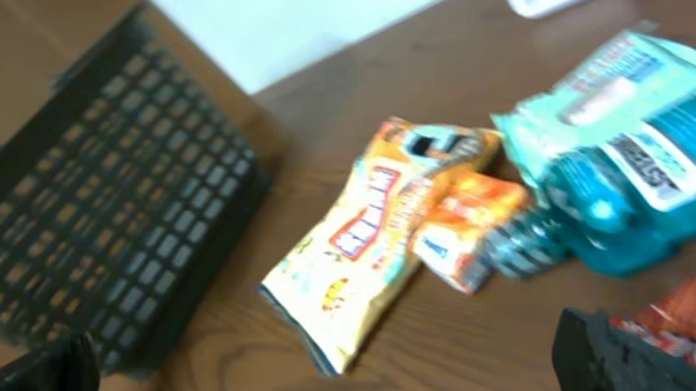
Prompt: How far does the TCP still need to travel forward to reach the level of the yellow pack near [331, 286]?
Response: About 0.211 meters, forward only.

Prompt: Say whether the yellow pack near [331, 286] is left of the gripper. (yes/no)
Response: no

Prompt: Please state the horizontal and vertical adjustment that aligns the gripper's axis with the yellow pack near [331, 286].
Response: Go 0.013 meters to the right and 0.137 meters down.

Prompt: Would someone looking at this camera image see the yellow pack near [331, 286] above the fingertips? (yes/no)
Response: Yes.

